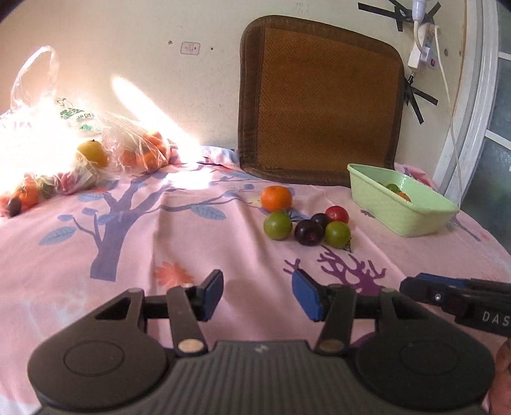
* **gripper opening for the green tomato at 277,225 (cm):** 2.8
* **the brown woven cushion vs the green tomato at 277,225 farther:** brown woven cushion
